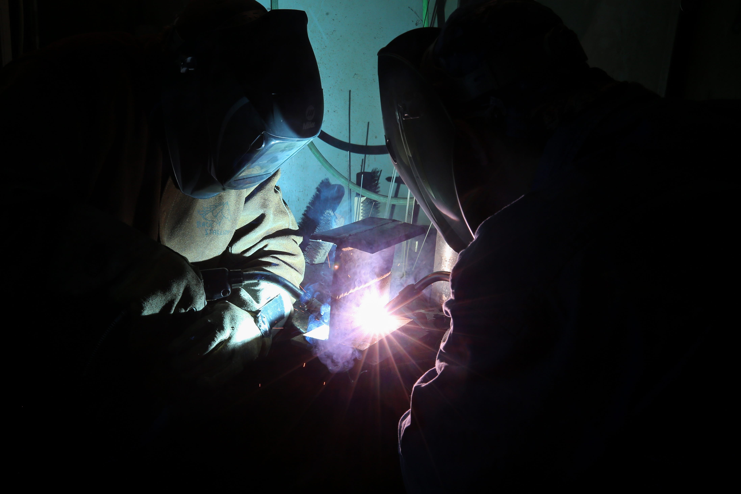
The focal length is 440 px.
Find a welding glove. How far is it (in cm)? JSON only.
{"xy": [225, 338], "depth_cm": 68.9}
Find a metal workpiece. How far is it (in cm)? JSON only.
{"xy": [371, 234], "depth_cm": 69.3}
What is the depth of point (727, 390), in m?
0.349
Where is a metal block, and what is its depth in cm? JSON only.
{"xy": [363, 274], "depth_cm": 73.9}
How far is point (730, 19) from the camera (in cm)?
75.3
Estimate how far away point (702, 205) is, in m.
0.341
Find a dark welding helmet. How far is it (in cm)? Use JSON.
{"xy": [420, 134], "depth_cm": 55.0}
